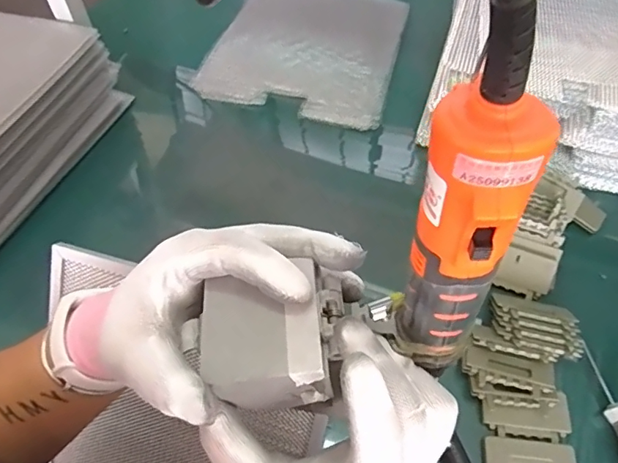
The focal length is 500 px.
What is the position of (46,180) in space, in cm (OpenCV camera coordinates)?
(-33.3, -6.5, 63.7)

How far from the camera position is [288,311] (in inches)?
9.18

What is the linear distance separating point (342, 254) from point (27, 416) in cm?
24.4

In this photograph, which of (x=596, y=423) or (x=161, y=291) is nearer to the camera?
(x=161, y=291)

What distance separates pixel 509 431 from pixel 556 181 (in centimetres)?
30.8

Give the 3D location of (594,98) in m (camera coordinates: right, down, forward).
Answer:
(0.343, -0.160, 0.593)

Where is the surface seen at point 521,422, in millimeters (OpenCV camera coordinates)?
(210, 189, 486)

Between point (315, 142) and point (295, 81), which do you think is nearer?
point (295, 81)

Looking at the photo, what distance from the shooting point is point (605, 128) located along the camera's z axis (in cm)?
59.4

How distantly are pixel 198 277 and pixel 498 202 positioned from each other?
0.493 ft

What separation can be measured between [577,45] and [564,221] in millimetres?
235

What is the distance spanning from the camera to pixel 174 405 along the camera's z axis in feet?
0.693

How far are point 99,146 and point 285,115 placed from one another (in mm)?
739

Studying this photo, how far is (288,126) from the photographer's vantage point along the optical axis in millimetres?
1384

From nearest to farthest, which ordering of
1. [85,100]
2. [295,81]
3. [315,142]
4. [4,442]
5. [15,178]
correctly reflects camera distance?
[4,442], [15,178], [85,100], [295,81], [315,142]

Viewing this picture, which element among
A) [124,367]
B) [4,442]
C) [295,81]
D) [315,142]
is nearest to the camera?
[124,367]

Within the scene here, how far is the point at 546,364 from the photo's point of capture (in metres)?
0.497

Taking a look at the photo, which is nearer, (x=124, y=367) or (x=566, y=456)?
(x=124, y=367)

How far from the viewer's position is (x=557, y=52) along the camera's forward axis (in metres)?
0.628

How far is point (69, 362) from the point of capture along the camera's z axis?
0.292 meters

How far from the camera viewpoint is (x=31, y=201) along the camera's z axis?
622mm

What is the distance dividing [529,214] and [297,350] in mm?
455

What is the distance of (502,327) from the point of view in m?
0.518
